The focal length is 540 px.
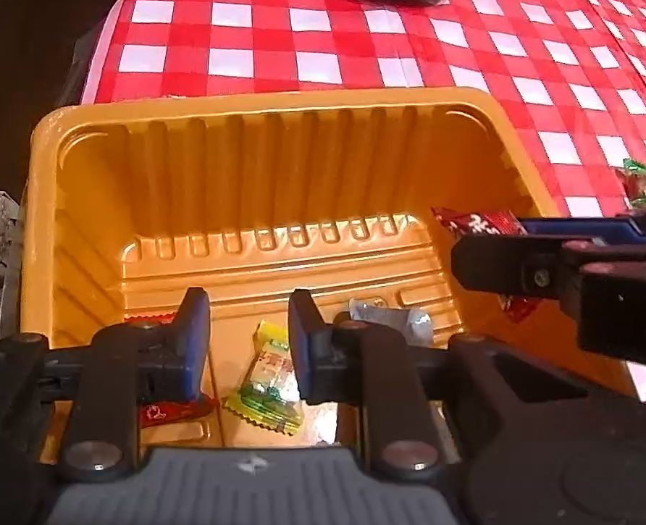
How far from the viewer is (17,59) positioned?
122.7cm

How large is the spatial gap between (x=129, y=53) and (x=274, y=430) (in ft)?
0.80

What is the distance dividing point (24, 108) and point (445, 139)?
123.6 cm

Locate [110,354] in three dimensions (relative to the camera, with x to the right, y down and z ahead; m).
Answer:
(-0.037, 0.017, 0.089)

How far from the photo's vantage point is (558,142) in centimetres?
34.8

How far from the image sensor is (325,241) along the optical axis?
272 millimetres

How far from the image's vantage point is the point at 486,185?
25.1 centimetres

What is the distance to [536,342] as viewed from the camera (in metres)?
0.23

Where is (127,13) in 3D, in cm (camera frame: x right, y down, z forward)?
(-13.6, -17.2, 33.0)

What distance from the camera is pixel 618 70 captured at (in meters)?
0.41

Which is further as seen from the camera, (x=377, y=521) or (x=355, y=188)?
(x=355, y=188)

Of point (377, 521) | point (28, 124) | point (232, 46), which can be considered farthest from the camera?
point (28, 124)

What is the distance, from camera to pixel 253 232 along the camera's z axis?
26.6 centimetres

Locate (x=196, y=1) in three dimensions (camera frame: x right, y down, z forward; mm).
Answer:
(-89, -187, 350)

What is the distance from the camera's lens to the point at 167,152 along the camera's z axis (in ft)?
0.72

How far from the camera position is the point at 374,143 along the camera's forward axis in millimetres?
249

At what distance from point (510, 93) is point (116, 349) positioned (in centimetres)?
35.3

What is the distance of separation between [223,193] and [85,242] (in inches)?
2.76

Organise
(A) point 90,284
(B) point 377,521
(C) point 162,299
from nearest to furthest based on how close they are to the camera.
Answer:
(B) point 377,521
(A) point 90,284
(C) point 162,299

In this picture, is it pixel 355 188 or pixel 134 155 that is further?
pixel 355 188

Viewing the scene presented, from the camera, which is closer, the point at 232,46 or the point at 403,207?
the point at 403,207

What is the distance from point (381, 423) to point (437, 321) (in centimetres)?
19.3

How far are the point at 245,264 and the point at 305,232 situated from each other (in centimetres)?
3.6
